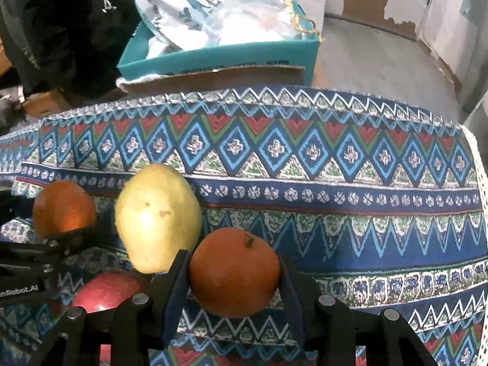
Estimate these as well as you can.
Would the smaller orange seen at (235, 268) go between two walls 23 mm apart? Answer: no
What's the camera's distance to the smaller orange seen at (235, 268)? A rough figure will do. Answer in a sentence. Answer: The distance between the lens and the smaller orange seen at (235, 268) is 97 mm.
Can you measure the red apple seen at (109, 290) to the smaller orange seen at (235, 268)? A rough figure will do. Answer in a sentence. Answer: The distance from the red apple seen at (109, 290) to the smaller orange seen at (235, 268) is 89 mm.
